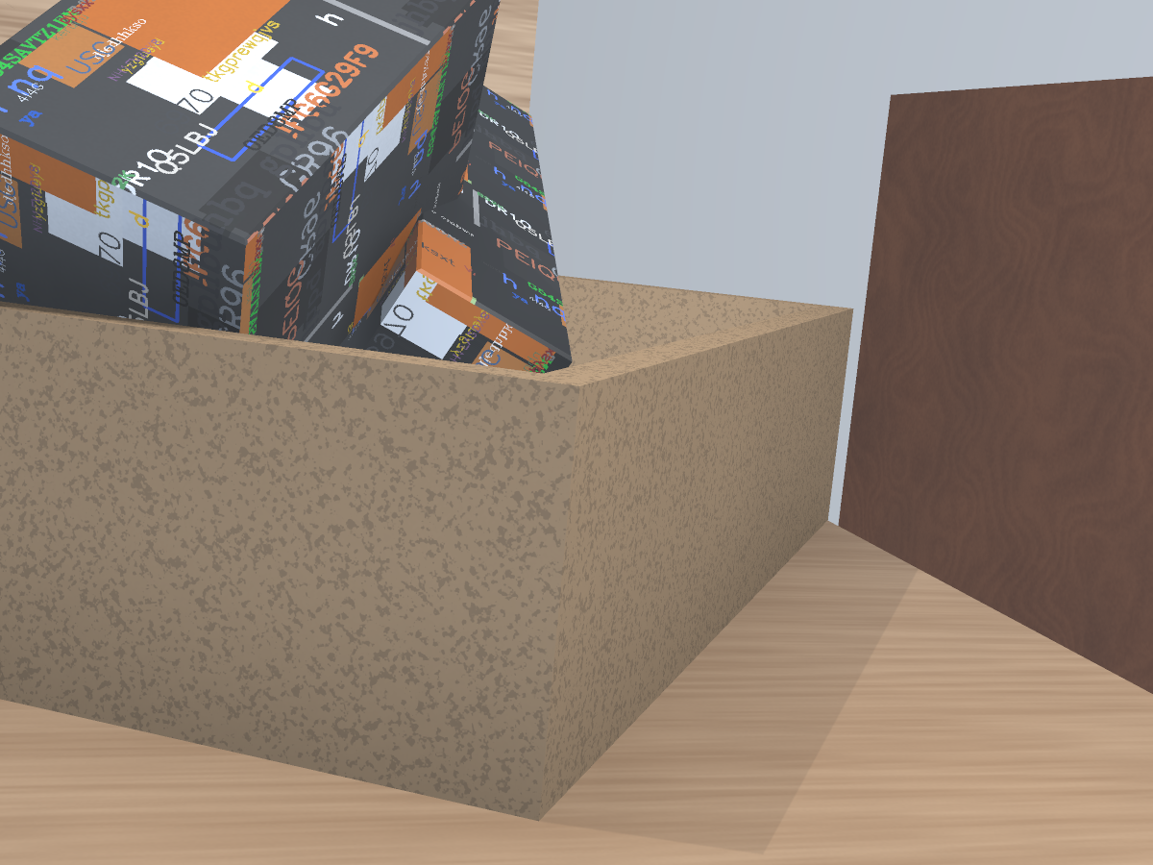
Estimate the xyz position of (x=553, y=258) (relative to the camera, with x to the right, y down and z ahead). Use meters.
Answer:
(-0.006, -0.046, 0.407)

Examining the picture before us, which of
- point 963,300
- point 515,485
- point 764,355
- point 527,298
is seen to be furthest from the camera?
point 963,300

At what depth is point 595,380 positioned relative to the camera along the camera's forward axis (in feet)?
0.858

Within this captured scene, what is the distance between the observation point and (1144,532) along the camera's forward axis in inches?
28.46

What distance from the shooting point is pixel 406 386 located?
10.29 inches

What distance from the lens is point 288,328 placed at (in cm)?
31.5

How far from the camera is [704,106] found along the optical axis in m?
4.443

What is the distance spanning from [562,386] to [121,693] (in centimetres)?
10.6

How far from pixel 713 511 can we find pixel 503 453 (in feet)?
0.377

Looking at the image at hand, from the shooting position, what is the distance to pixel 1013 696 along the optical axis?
0.359 metres

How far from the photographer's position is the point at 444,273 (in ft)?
1.140

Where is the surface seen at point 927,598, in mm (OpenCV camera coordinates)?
(101, 48, 445)

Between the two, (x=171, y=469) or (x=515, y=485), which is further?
(x=171, y=469)

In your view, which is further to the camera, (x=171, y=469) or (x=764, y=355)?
(x=764, y=355)

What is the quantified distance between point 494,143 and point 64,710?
23.3 cm

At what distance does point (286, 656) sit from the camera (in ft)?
0.902

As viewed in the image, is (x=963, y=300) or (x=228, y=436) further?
(x=963, y=300)

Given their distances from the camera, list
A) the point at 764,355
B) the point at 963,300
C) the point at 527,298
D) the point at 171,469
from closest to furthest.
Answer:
the point at 171,469 < the point at 527,298 < the point at 764,355 < the point at 963,300

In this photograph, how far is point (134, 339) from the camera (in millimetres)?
277

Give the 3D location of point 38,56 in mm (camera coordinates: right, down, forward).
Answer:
(-103, -72, 294)

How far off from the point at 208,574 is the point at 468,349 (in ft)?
0.310

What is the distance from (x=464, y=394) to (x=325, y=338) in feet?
0.304

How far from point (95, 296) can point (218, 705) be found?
0.083 m
